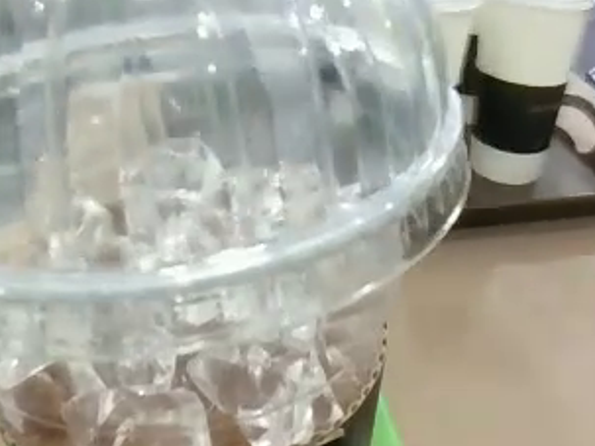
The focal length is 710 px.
How far is the surface at (x=103, y=46) from the surface at (x=230, y=329), in centimetres?
Answer: 3.9 cm.
From the surface at (x=281, y=246), how far is the surface at (x=326, y=107), in centimetres?
Answer: 1.9 cm.
i need the depth for the surface at (x=230, y=329)
Answer in centimetres.
Answer: 8.6 cm.
What's the distance to the surface at (x=326, y=107) from the camera position, in centimetres?
Answer: 9.0 cm.
camera to the surface at (x=101, y=421) distance pls
Answer in centimetres.
Answer: 9.4 cm.
What depth does the camera see the surface at (x=281, y=246) at, in centimetres?
Answer: 8.6 cm.
How far does the camera sit from the surface at (x=2, y=83), in centimetres?
Answer: 8.4 cm.
